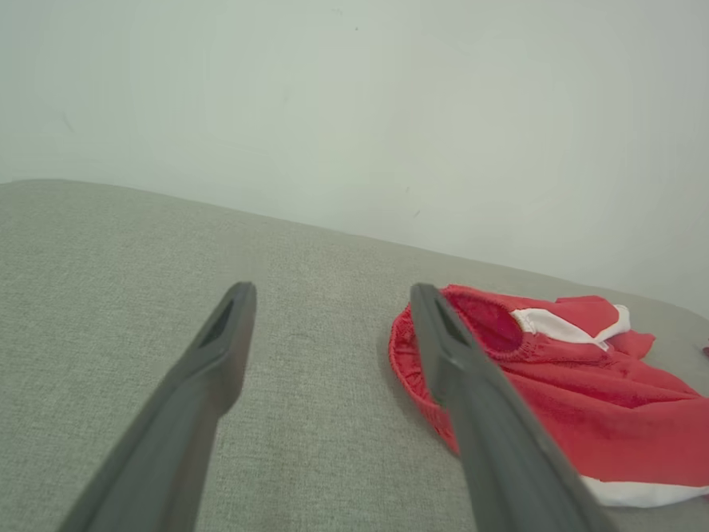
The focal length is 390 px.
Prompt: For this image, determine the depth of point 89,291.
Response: 26.4 cm

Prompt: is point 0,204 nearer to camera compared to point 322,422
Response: no

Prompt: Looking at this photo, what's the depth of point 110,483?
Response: 5.1 cm

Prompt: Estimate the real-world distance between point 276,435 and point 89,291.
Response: 17.8 cm

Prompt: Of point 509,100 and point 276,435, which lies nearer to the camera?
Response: point 276,435

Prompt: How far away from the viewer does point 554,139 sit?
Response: 67.7 cm

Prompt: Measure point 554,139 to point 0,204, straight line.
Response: 77.9 cm

